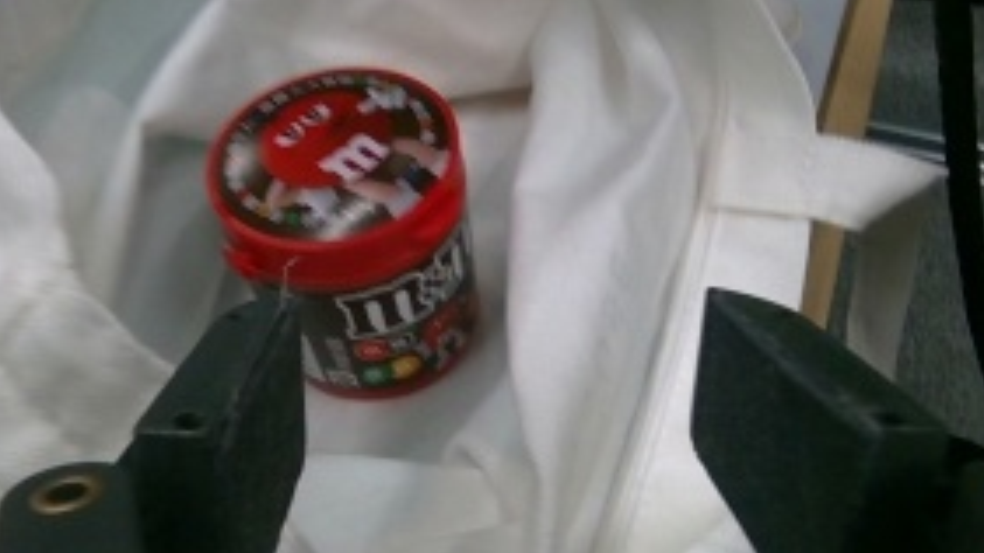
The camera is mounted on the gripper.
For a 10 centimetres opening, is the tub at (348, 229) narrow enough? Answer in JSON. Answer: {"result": true}
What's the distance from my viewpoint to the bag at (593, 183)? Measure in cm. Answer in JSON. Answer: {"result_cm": 19.8}
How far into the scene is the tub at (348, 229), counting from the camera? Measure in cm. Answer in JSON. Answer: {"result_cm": 17.3}
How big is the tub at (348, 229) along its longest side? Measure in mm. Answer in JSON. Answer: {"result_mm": 92}
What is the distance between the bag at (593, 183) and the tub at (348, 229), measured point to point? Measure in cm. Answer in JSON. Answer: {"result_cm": 6.8}
